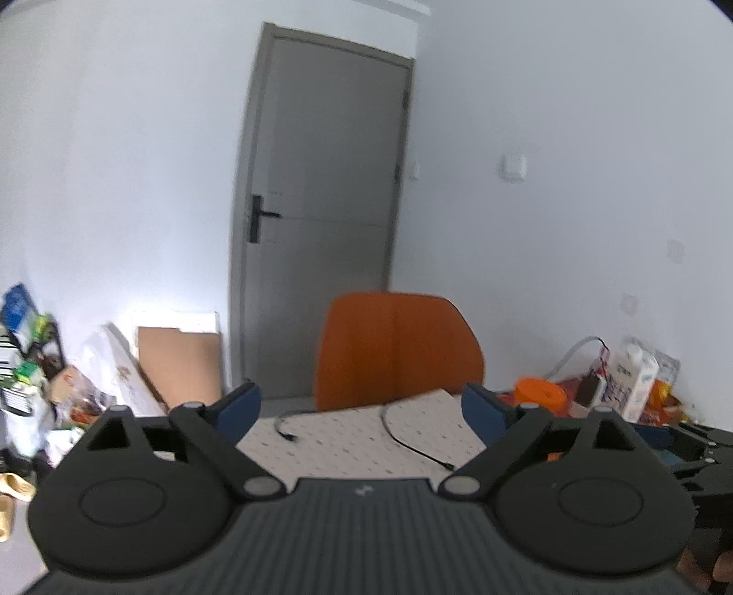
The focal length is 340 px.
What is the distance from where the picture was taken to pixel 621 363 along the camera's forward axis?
475 mm

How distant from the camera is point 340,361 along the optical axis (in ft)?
2.52

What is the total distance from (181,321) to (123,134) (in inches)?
39.37

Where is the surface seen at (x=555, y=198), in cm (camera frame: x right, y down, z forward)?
(61.7, -34.5, 92.9)

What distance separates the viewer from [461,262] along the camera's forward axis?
1.39 m

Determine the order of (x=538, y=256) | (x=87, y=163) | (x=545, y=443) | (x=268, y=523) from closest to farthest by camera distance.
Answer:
1. (x=268, y=523)
2. (x=545, y=443)
3. (x=538, y=256)
4. (x=87, y=163)

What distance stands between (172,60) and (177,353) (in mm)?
1488

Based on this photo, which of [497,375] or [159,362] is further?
[159,362]

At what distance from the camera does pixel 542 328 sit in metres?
1.01

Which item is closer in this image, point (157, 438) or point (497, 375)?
point (157, 438)

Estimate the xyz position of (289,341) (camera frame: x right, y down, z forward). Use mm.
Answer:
(-398, 189, 1802)

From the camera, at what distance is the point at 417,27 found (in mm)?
1530

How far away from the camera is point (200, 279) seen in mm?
1547

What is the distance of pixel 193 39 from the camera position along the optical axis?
1153 millimetres

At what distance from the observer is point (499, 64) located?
1.05 meters

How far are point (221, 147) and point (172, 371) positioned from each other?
1.13 m

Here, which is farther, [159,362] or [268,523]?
[159,362]

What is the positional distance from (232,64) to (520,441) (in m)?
1.86

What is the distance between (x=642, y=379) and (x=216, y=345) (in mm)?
1683

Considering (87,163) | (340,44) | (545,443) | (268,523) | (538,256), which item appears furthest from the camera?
(340,44)

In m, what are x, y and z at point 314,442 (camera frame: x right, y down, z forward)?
(-0.079, 0.219, 0.515)

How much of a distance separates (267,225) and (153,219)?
58.1 centimetres

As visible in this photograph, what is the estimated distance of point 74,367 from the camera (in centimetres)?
118.0
